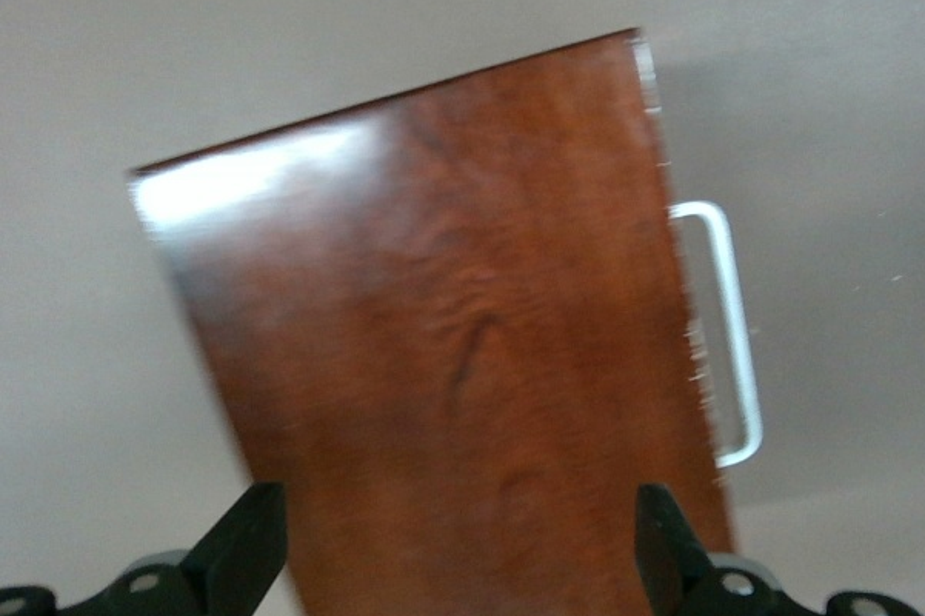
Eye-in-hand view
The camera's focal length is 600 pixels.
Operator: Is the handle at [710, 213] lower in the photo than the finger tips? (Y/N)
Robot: N
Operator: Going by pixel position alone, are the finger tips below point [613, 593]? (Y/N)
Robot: N
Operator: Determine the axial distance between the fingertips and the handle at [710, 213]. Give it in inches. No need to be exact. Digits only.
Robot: 13
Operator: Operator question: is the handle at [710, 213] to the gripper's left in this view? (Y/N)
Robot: N
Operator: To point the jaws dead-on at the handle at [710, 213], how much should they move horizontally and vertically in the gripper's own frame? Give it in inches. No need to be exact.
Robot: right: 7, then up: 4
